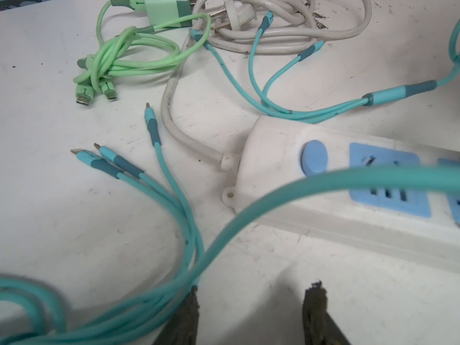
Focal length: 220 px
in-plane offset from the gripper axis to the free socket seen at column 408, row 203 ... Right 71mm, up 36mm.
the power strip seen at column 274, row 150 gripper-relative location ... Right 15mm, up 51mm, forward 41mm.
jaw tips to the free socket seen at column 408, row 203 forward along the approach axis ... 17mm.
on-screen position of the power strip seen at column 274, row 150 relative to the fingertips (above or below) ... Above.
